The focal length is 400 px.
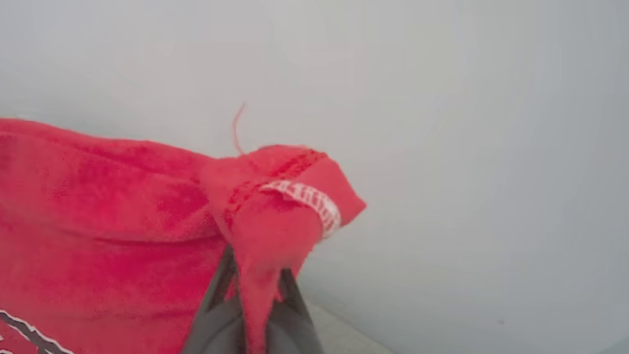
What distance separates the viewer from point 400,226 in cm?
50.2

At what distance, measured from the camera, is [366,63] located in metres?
0.41

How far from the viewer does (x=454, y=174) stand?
451 mm

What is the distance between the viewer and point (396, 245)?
50.3 cm

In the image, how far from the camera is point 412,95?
1.350 ft

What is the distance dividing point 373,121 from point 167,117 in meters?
0.29

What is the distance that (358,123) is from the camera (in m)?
0.46

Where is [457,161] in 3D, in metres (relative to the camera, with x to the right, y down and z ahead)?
(0.143, -0.015, 0.440)

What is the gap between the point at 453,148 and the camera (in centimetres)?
43.2

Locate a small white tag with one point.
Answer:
(310,201)

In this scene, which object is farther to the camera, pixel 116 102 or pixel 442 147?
pixel 116 102

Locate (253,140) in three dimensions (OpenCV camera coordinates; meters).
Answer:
(-0.080, -0.047, 0.526)

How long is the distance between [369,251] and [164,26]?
0.37m

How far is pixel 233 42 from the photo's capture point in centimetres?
44.9

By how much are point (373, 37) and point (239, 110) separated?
0.20 m

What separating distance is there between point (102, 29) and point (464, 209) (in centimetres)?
49.1
